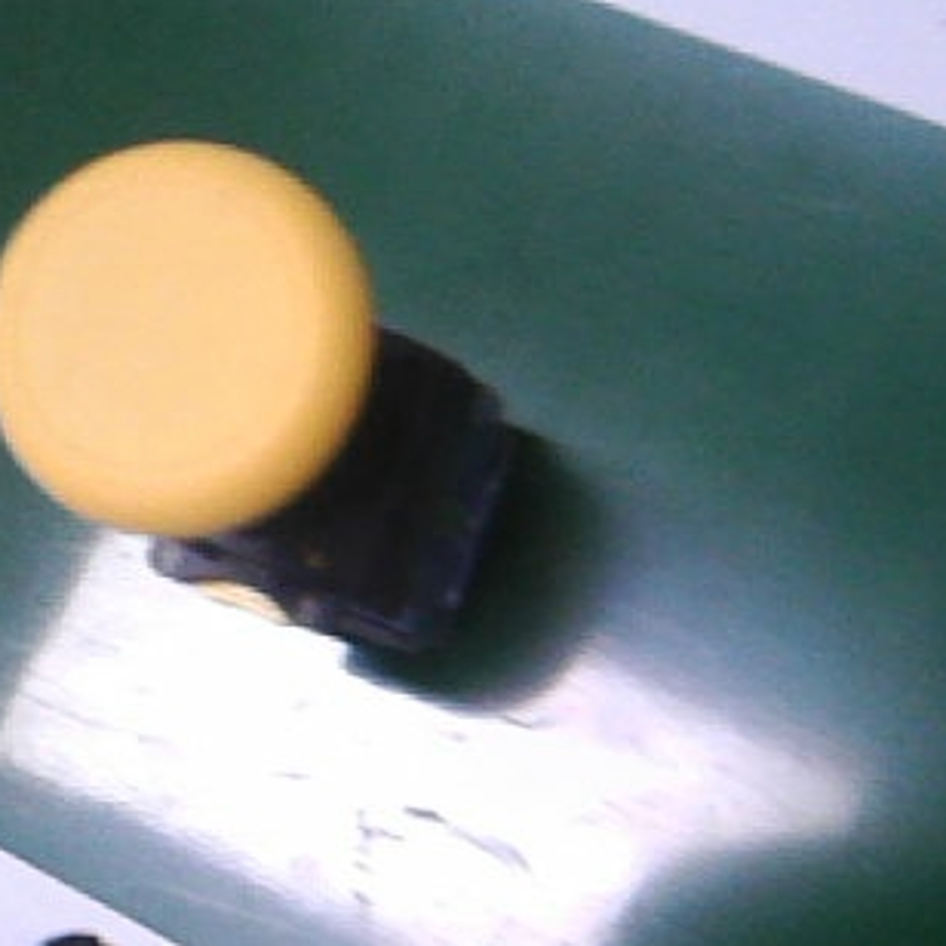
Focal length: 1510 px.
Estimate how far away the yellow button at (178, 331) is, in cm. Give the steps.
Real size ≈ 3.5 cm
Opposite edges: (123, 527), (231, 149)
Size in the image = sqrt((231 - 123)^2 + (527 - 149)^2) = 393 px
Distance from the camera = focal length * real size / size in the image = 1510 * 3.5 / 393 = 13.4 cm
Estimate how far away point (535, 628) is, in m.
0.207
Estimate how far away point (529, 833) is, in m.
0.203
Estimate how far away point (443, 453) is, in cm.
17.9
